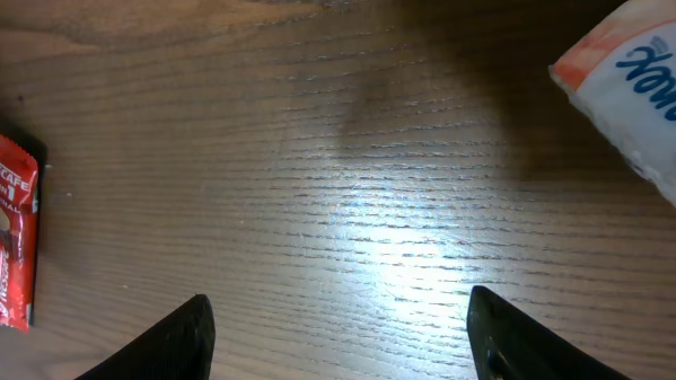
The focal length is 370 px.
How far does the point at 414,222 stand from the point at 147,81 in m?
0.122

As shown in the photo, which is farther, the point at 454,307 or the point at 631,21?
the point at 454,307

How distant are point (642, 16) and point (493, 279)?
8.9cm

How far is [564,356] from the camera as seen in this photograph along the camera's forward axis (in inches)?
2.41

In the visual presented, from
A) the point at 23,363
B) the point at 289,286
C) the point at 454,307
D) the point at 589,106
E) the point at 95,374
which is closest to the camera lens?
the point at 95,374

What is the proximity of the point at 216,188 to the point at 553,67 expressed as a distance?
12.9 cm

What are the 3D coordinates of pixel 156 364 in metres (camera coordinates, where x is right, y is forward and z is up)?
(-0.034, 0.067, -0.032)

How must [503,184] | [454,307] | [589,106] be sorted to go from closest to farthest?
1. [589,106]
2. [503,184]
3. [454,307]

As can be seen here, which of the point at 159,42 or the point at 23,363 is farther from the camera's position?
the point at 23,363

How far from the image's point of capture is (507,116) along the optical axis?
0.111 meters

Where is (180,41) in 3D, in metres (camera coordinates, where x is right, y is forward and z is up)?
(-0.060, 0.138, 0.057)

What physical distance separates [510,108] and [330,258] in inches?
3.42

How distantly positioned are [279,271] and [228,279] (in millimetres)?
30

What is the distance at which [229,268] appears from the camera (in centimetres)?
17.2

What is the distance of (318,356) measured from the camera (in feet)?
0.571

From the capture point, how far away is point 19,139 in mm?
188

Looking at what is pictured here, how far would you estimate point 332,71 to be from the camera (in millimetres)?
124

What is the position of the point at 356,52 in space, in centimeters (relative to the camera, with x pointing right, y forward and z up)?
(0.6, 11.9, 4.5)

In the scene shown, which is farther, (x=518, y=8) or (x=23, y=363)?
(x=23, y=363)

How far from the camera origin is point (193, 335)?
0.271ft

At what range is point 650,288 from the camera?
0.116 m

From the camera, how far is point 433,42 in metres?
0.110

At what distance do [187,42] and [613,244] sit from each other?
16.2 centimetres
